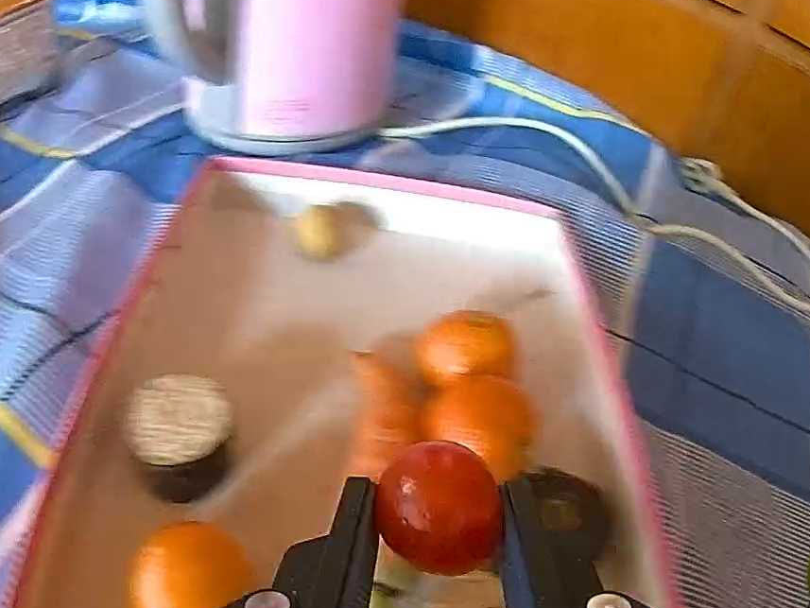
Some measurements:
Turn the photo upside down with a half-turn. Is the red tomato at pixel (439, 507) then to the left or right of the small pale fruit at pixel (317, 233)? left
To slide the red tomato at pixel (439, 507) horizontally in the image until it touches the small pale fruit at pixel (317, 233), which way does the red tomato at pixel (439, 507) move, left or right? left
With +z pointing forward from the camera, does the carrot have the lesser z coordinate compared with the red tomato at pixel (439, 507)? no
